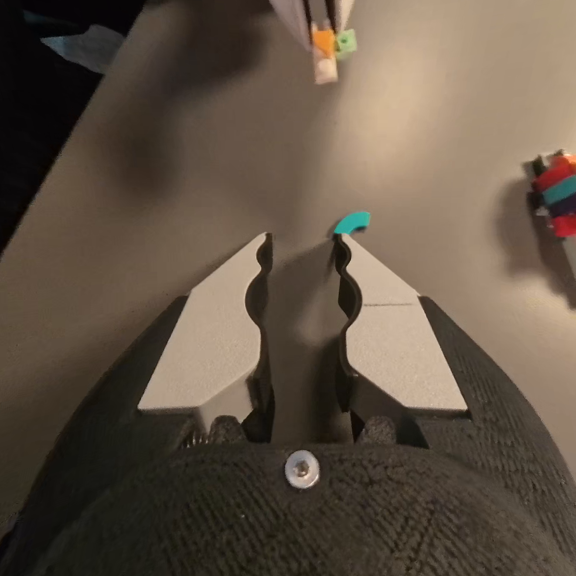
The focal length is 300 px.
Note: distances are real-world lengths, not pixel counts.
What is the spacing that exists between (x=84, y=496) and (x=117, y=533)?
0.012m

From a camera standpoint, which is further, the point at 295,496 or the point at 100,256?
the point at 100,256

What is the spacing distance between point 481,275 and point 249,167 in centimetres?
13.7

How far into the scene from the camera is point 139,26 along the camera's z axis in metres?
0.203

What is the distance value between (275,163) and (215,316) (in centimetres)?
11.2

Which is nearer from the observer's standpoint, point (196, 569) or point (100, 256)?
point (196, 569)

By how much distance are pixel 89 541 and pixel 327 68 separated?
139mm

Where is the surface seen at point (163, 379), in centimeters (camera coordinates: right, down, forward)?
(-2.9, 2.0, 7.3)

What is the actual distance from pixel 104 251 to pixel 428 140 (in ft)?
0.625

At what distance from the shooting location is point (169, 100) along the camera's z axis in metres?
0.182

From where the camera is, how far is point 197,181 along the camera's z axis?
0.553ft

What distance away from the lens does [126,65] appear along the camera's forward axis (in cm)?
19.1

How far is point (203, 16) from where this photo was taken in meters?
0.194

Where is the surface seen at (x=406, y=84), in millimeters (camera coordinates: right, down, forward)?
(74, -127, 169)

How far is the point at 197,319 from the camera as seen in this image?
0.089 meters

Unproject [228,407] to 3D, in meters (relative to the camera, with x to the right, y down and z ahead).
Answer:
(-0.013, 0.026, 0.071)

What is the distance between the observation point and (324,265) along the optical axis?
0.498ft

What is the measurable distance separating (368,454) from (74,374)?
152 millimetres

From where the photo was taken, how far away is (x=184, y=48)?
0.190m

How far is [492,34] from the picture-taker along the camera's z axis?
170mm

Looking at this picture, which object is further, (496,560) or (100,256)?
(100,256)
